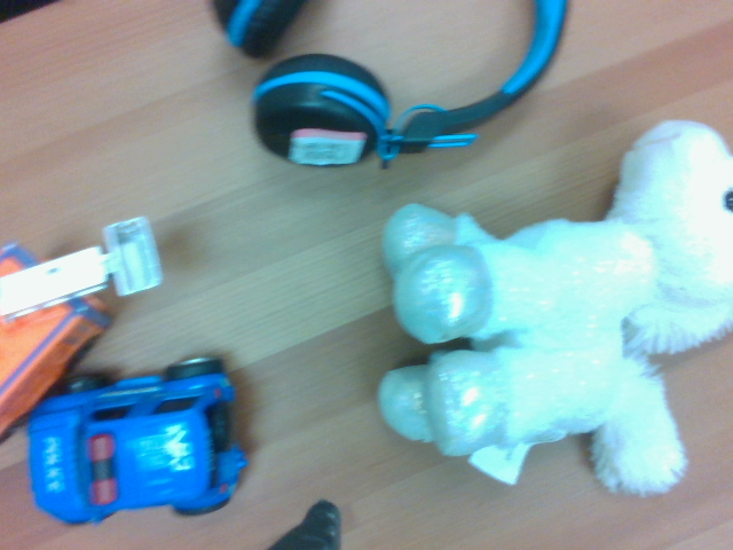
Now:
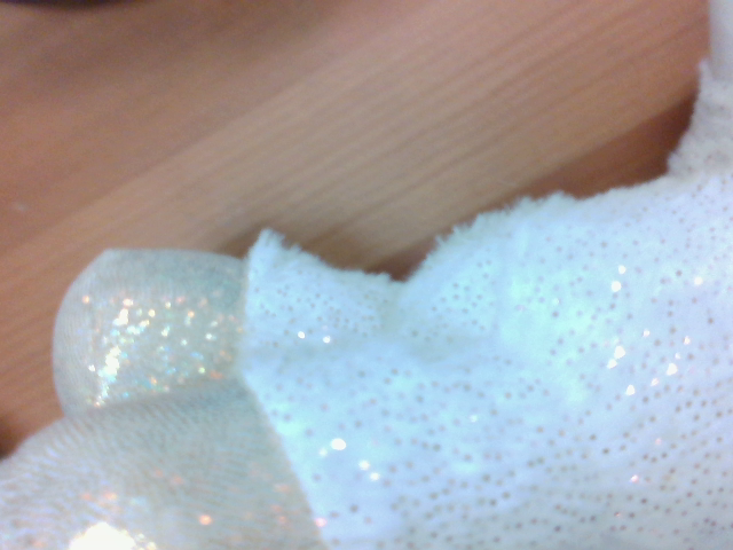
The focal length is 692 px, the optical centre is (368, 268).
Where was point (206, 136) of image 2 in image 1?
[325, 244]
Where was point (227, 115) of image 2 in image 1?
[337, 235]
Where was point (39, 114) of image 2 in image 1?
[238, 225]
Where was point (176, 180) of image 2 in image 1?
[307, 264]
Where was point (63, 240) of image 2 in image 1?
[244, 290]
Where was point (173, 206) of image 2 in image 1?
[304, 278]
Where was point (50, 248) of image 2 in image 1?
[236, 294]
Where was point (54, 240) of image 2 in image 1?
[239, 290]
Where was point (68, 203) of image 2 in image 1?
[248, 272]
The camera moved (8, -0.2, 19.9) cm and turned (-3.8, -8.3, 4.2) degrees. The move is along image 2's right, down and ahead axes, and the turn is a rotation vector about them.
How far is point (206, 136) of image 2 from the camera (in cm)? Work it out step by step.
Same point in image 1: (325, 244)
Lens distortion: small
Corrected for the turn = (325, 244) rotated by (3.8, 8.3, -4.2) degrees = (422, 197)
Shift in x = 422 − 206 = 216 px
Pixels from centre = 422 − 368 = 54 px
Depth = (focal length × move right − pixels from centre × move ahead) / shift = (692 × 8 − 54 × 19.9) / 216 = (5536 − 1074.6) / 216 = 4461.4 / 216 = 20.7 cm
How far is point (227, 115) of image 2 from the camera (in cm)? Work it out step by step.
Same point in image 1: (337, 235)
Lens distortion: small
Corrected for the turn = (337, 235) rotated by (3.8, 8.3, -4.2) degrees = (433, 187)
Shift in x = 433 − 227 = 206 px
Pixels from centre = 433 − 368 = 65 px
Depth = (focal length × move right − pixels from centre × move ahead) / shift = (692 × 8 − 65 × 19.9) / 206 = (5536 − 1293.5) / 206 = 4242.5 / 206 = 20.6 cm
